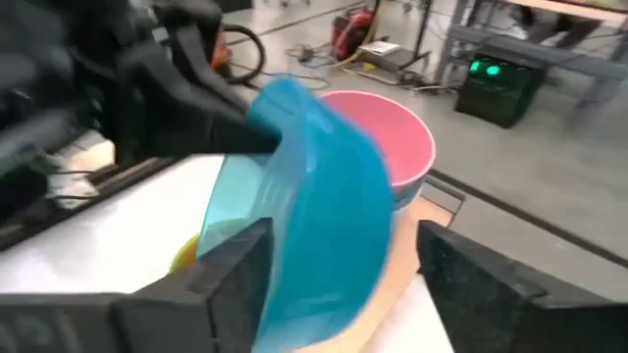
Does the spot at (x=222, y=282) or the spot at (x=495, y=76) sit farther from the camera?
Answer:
I'd go with the spot at (x=495, y=76).
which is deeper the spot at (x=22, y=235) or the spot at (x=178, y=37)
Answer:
Probably the spot at (x=22, y=235).
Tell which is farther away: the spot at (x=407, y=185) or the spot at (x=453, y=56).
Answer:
The spot at (x=453, y=56) lies farther out.
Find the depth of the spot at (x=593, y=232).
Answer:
178.5cm.
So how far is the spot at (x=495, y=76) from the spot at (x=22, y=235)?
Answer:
I get 292.2cm.
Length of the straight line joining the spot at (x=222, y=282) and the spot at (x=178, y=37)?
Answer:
It's about 15.9cm.
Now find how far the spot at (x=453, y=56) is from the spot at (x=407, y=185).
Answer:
The distance is about 316.6cm.
